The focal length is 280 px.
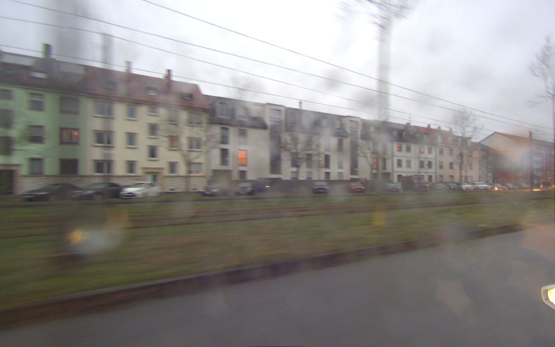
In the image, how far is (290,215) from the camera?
382 inches

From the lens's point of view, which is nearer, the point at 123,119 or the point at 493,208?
the point at 493,208

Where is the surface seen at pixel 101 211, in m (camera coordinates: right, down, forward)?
(-6.79, 1.31, 10.86)

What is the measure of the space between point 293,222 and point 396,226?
109 inches

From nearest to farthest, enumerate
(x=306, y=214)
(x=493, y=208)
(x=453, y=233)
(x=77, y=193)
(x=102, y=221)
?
(x=453, y=233) → (x=102, y=221) → (x=306, y=214) → (x=493, y=208) → (x=77, y=193)

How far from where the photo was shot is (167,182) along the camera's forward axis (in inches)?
1372

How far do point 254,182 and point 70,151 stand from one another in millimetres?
21693

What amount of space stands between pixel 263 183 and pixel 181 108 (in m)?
14.8

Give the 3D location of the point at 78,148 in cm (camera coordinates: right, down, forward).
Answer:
(-2143, -275, 3032)

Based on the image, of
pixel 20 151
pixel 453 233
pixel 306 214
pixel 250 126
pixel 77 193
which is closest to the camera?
pixel 453 233

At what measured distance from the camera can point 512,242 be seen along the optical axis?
656cm

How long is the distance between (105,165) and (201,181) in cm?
2284

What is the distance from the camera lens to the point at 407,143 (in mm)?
59230

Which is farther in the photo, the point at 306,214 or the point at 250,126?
the point at 250,126

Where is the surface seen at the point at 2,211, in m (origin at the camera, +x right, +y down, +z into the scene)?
(-10.64, 1.33, 10.92)

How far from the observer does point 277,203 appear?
1454 centimetres

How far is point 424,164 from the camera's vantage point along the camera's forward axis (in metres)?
62.1

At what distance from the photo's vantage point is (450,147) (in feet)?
222

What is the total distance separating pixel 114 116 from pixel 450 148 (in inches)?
2718

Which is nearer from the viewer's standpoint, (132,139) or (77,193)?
(77,193)

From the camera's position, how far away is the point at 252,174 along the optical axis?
134ft

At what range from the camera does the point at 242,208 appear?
11758 millimetres

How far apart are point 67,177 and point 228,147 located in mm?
18139
